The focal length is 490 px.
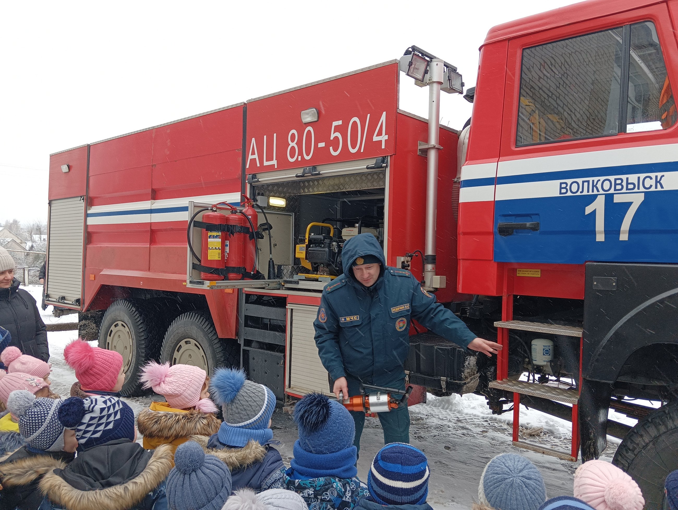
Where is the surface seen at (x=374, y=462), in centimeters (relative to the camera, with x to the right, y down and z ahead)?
(11, 64, 150)

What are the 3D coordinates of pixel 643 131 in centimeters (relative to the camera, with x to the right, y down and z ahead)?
(150, -61, 242)

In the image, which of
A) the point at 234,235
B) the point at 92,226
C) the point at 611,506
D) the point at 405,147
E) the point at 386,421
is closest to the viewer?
the point at 611,506

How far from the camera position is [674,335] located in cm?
223

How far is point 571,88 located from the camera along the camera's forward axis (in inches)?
106

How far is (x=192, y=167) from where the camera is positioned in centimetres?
491

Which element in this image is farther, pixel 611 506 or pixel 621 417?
pixel 621 417

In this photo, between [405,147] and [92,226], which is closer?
[405,147]

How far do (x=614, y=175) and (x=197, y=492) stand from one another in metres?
2.32

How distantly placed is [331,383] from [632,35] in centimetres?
256

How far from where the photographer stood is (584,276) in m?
2.58

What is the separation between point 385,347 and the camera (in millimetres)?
2799

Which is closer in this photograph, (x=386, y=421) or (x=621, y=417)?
(x=386, y=421)

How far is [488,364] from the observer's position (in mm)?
3246

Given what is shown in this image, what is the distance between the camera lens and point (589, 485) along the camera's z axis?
1.25 m

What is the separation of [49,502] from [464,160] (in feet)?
9.46

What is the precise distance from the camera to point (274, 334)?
13.8 feet

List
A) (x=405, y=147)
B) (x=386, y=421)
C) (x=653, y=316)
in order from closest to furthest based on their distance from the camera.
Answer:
(x=653, y=316), (x=386, y=421), (x=405, y=147)

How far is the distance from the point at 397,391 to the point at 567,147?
1.62 meters

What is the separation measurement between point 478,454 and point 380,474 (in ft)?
9.79

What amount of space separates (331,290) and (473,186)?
1.05m

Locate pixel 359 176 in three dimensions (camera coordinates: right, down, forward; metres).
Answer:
(0.17, -0.62, 3.92)

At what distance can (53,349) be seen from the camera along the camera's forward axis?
322 inches
